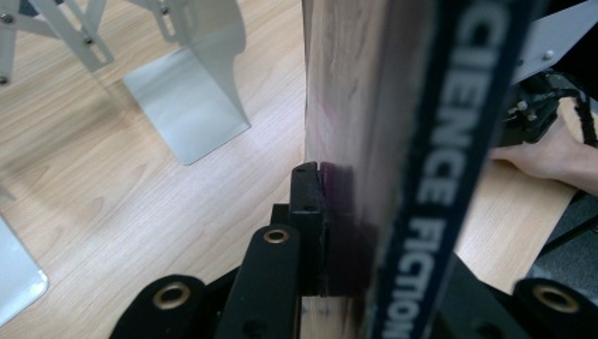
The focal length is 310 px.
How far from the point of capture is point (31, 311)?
25.9cm

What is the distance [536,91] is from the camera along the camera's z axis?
0.25 meters

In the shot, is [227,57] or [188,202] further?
[188,202]

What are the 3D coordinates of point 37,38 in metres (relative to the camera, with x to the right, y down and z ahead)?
(-0.301, -0.151, 0.349)

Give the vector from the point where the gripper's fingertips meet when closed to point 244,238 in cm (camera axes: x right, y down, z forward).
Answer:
(-6.3, 5.9, 18.6)

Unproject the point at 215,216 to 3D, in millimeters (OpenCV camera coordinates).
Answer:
(-84, 46, 304)

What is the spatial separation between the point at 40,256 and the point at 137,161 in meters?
0.12

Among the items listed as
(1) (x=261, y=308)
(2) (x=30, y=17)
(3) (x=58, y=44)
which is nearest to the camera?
(1) (x=261, y=308)

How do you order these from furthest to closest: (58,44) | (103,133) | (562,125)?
(58,44) → (103,133) → (562,125)

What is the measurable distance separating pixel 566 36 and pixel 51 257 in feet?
1.47

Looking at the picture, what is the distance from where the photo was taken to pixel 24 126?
31.3 centimetres

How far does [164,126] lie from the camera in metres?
0.33

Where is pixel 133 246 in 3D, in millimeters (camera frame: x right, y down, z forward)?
(-156, 72, 286)

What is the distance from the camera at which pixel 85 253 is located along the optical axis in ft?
0.92

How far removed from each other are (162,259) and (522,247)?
0.37m

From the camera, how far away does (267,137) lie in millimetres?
339

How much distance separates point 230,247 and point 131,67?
0.779ft

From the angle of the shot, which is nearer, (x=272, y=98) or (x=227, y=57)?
(x=227, y=57)

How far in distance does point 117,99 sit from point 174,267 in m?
0.20

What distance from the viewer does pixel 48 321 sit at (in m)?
0.26

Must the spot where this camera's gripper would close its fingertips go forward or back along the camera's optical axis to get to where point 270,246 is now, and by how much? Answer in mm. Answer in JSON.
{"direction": "back", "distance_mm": 43}

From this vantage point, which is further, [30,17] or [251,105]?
[251,105]

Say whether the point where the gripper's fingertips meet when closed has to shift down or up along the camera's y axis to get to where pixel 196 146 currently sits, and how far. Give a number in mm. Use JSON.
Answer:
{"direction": "up", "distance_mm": 33}

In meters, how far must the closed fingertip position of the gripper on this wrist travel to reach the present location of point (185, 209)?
0.23

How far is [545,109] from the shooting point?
257 millimetres

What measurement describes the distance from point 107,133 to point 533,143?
0.42 m

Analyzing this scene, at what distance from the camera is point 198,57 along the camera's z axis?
1.168ft
